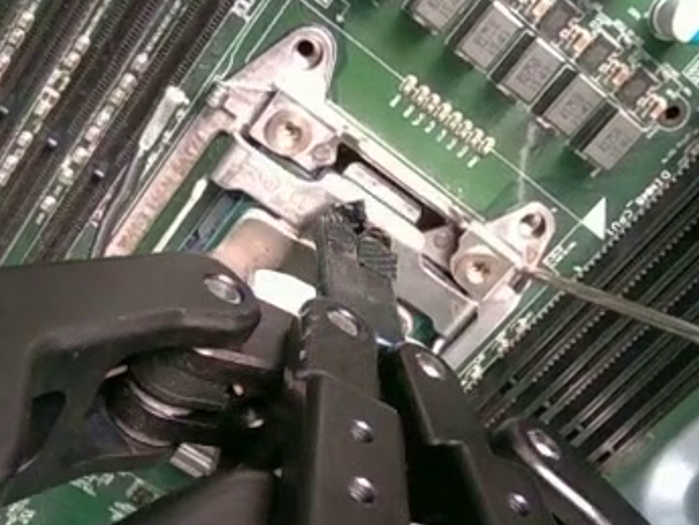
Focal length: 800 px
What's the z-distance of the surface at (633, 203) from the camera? 0.164 m
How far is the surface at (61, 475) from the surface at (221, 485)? 0.027 m
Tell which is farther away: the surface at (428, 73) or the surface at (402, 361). The surface at (428, 73)
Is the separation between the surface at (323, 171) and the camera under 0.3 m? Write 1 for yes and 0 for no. 1
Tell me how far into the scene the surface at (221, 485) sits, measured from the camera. 0.083 m
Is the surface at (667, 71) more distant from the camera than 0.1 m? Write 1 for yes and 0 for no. 1
